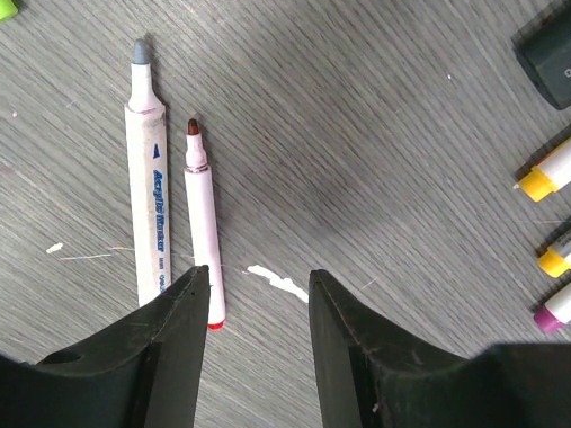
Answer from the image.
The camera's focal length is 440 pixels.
farther object (the spot at x=35, y=239 | the spot at x=184, y=281): the spot at x=35, y=239
depth reading for the spot at x=255, y=0: 13 cm
the spot at x=413, y=76 depth estimate: 14 cm
the spot at x=416, y=140 depth estimate: 15 cm
depth of the spot at x=367, y=179: 15 cm
the spot at x=35, y=239 distance from the spot at x=184, y=281: 8 cm
Euclidean distance the spot at x=416, y=140 to the spot at x=413, y=76: 2 cm
depth at the spot at x=497, y=193: 16 cm
